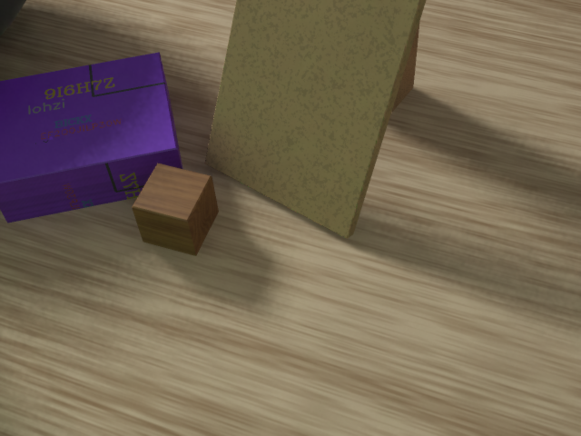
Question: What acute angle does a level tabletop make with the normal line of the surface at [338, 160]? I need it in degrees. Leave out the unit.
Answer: 27

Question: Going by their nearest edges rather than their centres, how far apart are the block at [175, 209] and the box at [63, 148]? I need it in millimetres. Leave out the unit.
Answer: 6

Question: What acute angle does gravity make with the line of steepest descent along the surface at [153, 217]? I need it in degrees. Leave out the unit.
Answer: 1

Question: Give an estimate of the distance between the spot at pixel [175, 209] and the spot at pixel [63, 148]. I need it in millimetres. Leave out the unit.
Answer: 89

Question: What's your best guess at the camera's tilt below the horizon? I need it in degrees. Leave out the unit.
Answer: 53

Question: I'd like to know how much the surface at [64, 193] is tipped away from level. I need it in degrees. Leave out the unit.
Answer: 90

